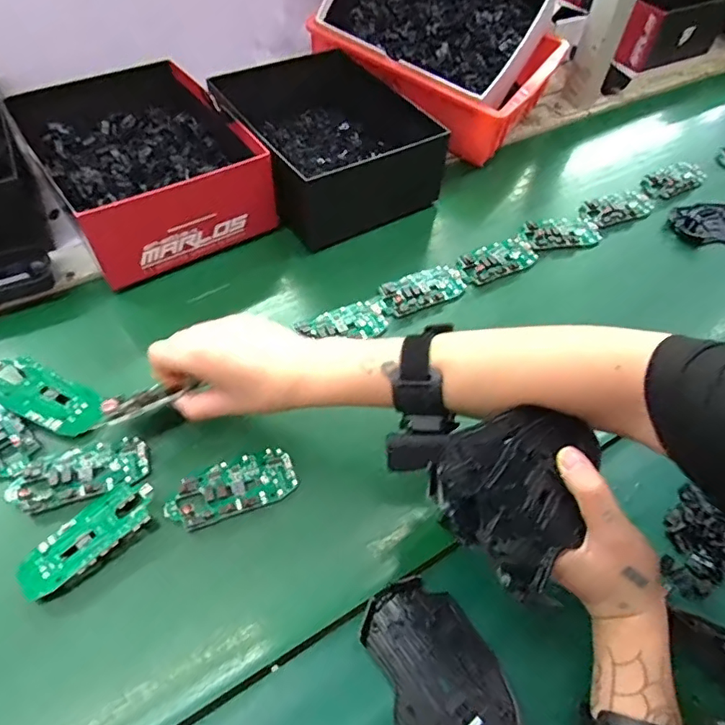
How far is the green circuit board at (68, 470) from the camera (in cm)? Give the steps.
Opposite edges: (4, 497), (149, 453)
Real span ≈ 11.7 cm
Span in the image = √((149 - 4)² + (497 - 453)²) = 152 px
Focal length ≈ 530 px
Depth = focal length · real span / span in the image = 530 · 11.7 / 152 = 40.8 cm
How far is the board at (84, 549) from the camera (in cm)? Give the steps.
Opposite edges: (21, 590), (152, 488)
Real span ≈ 11.9 cm
Span in the image = √((152 - 21)² + (590 - 488)²) = 166 px
Depth = focal length · real span / span in the image = 530 · 11.9 / 166 = 38.0 cm
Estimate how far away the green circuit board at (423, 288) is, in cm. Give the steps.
Opposite edges: (382, 303), (463, 277)
Real span ≈ 8.9 cm
Span in the image = √((463 - 382)² + (303 - 277)²) = 85 px
Depth = focal length · real span / span in the image = 530 · 8.9 / 85 = 55.5 cm
